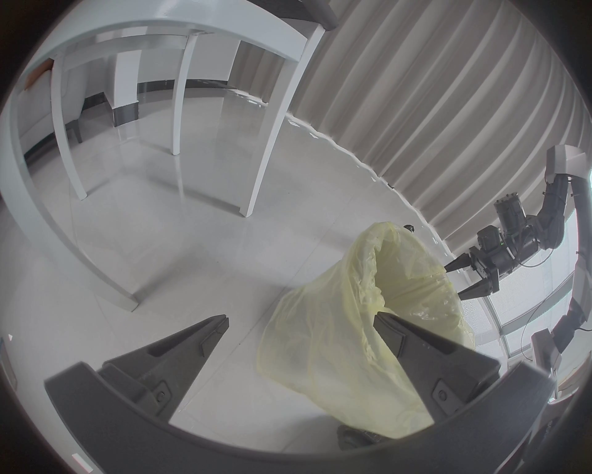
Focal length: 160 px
Query: What's the distance from my viewpoint to the spot at pixel (360, 152) in metres? Digits only.
Result: 1.137
Query: Estimate how far from the lens the spot at pixel (279, 155) is. (Unit: metres) Digits only.
Result: 0.704
Query: Which is farther from the spot the photo was taken from, the spot at pixel (364, 198) or the spot at pixel (229, 293)?
Result: spot at pixel (364, 198)
